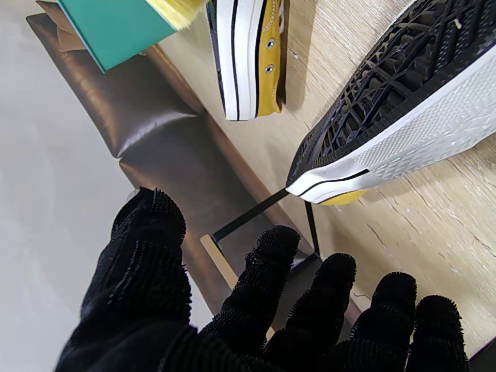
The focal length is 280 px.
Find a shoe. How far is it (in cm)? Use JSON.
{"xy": [245, 19], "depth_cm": 21.1}
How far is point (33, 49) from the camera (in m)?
0.612
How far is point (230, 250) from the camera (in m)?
0.544
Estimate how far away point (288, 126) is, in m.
0.342
